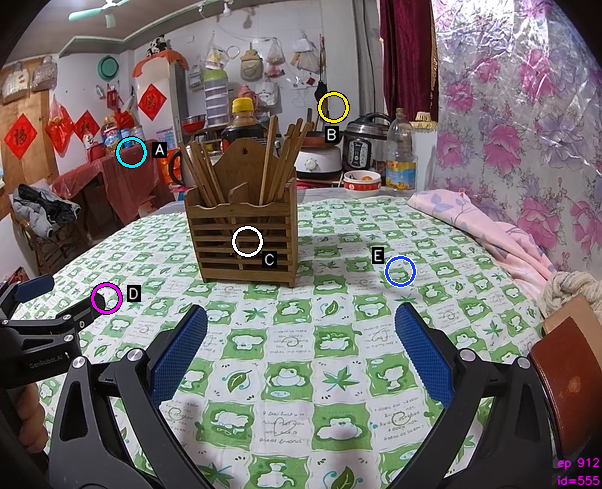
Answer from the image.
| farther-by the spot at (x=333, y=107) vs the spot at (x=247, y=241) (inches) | 67 |
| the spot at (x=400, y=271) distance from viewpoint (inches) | 13 |
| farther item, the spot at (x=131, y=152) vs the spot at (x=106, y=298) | spot at (x=131, y=152) |
